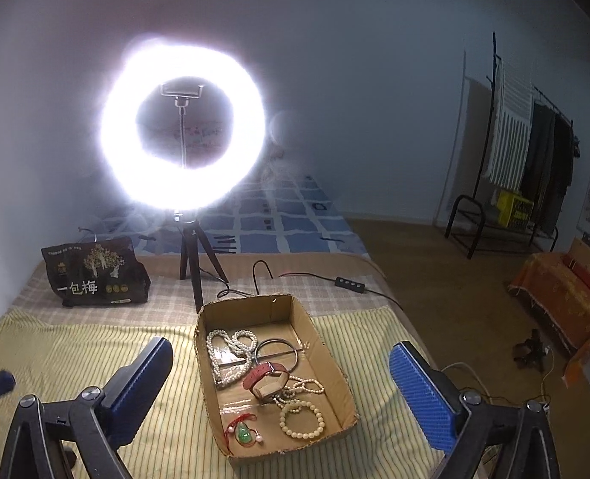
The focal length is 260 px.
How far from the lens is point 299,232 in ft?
2.87

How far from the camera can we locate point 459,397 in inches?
2.47

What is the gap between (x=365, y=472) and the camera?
22.5 centimetres

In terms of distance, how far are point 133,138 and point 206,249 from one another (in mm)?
266

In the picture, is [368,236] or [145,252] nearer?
[145,252]

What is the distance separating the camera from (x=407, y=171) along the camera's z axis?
180.8cm

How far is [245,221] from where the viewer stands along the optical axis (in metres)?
0.92

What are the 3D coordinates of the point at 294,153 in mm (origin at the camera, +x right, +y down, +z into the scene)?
(2, -560, 1644)

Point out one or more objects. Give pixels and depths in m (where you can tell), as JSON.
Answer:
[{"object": "dark snack bag", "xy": [96, 273], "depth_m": 0.417}, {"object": "clothes rack", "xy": [533, 159]}, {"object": "shallow cardboard box", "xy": [326, 371], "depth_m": 0.340}, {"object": "glowing ring light", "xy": [183, 124]}, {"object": "long pearl necklace", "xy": [230, 350]}, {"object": "yellow striped bedspread", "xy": [77, 350], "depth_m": 0.318}]

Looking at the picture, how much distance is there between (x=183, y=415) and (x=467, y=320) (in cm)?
122.0

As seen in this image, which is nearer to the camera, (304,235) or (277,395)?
(277,395)

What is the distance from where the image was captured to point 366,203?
1893mm

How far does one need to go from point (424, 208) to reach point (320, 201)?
1.21 meters

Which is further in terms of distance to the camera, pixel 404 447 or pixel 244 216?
pixel 244 216

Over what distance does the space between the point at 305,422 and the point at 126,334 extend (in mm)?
347

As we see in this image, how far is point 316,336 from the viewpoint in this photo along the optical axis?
1.236 ft

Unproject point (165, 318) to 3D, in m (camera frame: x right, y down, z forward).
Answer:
(-0.247, 0.148, 0.439)

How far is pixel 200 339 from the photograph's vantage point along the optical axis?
0.36 metres
